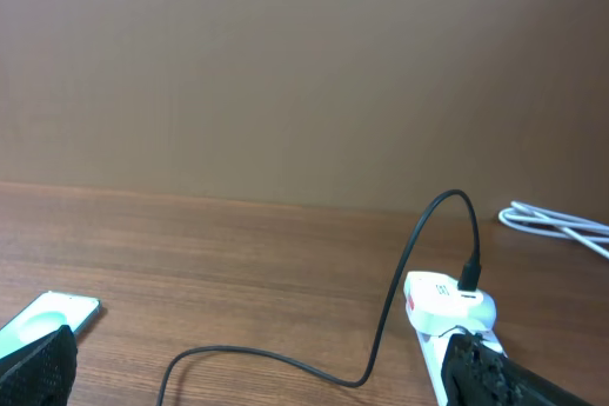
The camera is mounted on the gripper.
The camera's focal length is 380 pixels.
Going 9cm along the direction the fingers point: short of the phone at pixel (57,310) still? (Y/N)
Y.
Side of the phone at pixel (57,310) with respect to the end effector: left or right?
Left.
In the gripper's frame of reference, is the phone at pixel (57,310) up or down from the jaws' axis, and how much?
Down 17.2cm.
